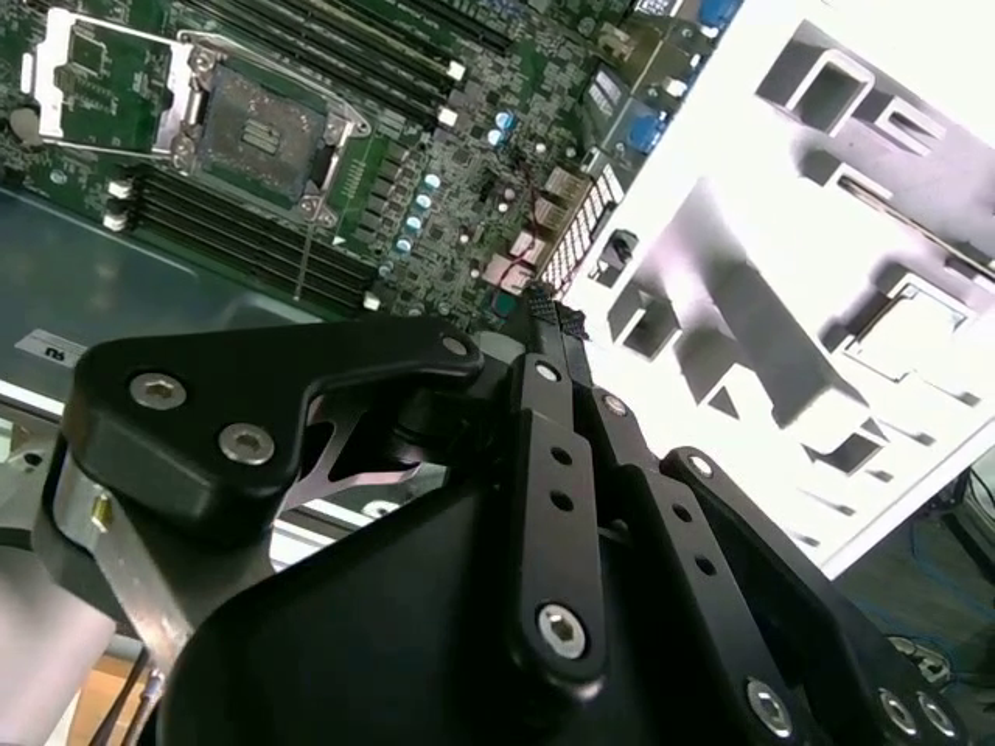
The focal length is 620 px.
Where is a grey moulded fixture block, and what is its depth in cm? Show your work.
Position in the image: (816, 84)
Opposite edges: (797, 117), (839, 51)
Apparent size = sqrt((839 - 797)^2 + (117 - 51)^2) = 78 px
True size: about 3.8 cm
Depth = focal length * true size / apparent size = 620 * 3.8 / 78 = 30.2 cm
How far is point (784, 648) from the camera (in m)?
0.09
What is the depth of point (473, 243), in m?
0.35
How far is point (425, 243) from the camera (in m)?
0.36
